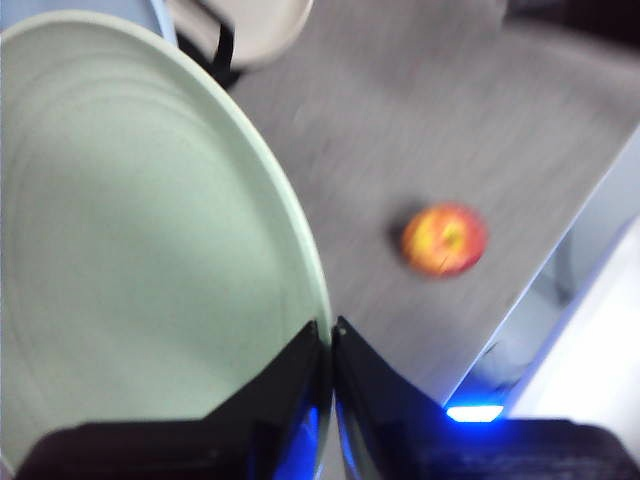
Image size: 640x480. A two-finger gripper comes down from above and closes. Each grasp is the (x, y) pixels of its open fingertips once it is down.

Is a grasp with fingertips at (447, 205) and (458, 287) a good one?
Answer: Yes

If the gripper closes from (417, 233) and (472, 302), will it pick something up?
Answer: No

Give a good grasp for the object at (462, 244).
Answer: [[408, 214], [470, 277]]

